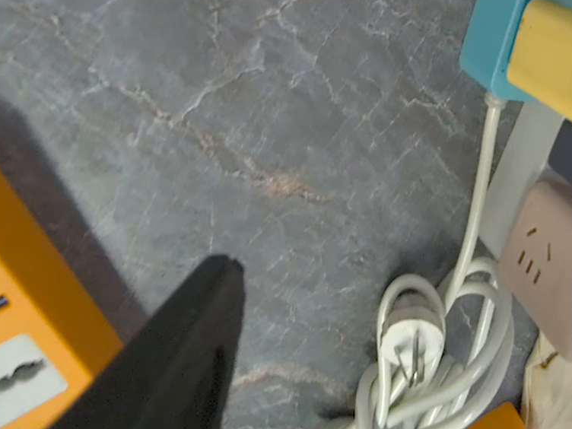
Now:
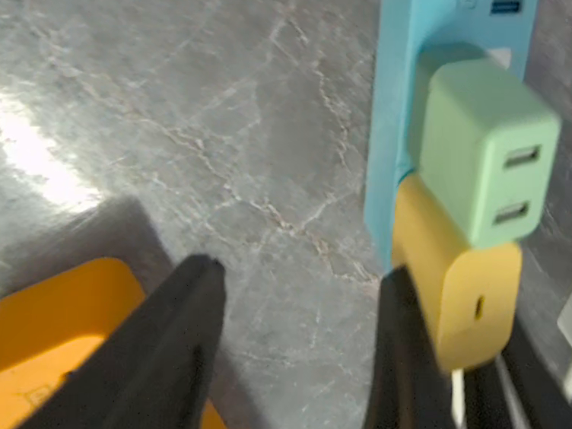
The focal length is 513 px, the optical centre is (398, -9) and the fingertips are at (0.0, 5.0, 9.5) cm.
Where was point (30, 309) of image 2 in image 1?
out of view
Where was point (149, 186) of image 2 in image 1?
[4, 67]
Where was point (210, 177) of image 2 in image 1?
[71, 59]
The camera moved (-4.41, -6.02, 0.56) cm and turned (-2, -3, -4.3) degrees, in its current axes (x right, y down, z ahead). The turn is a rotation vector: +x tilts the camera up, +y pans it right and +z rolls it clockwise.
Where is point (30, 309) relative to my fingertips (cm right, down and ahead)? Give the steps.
Same point in image 1: out of view, so can't triangulate
Depth ~ 18.2 cm
Right of the camera ~ -13.2 cm
Down from the camera ~ 10.6 cm
Offset = (right, down, depth) - fingertips = (-13.2, 10.6, 18.2) - (0.0, 5.0, 9.5) = (-13.2, 5.6, 8.7) cm
Is that point where the fingertips would close? no
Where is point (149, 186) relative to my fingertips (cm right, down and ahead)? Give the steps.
Same point in image 1: (4, 67)
Lens distortion: small
Corrected for the turn = (4, 67) rotated by (2, 3, 4.3) degrees = (43, 19)
Parallax in y = 19 - 186 = -167 px
Pixels from centre = 19 - (-9) = 28 px
Depth = (focal length * move down - pixels from centre * move ahead) / parallax = (513 * (-6.02) - 28 * 0.56) / (-167) = (-3088.26 - 15.68) / (-167) = -3103.94 / (-167) = 18.6 cm
Right of the camera ~ -9.1 cm
Down from the camera ~ 6.6 cm
Offset = (right, down, depth) - fingertips = (-9.1, 6.6, 18.6) - (0.0, 5.0, 9.5) = (-9.1, 1.6, 9.1) cm
Is that point where the fingertips would close? no
